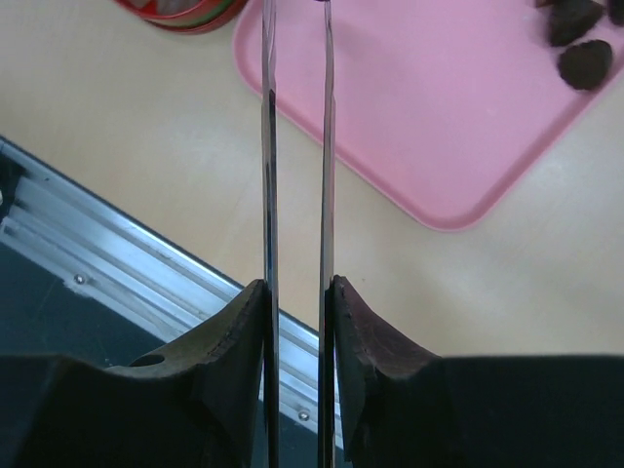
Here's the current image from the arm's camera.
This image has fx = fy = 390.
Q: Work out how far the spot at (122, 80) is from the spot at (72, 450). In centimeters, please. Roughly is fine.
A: ~33 cm
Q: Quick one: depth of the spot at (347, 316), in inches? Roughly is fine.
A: ~4 in
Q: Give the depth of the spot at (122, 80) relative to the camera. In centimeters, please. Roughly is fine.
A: ~30 cm
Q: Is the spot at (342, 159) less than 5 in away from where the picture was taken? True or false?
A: false
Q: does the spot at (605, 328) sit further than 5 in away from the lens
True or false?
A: true
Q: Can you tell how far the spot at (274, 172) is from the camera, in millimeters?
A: ~300 mm
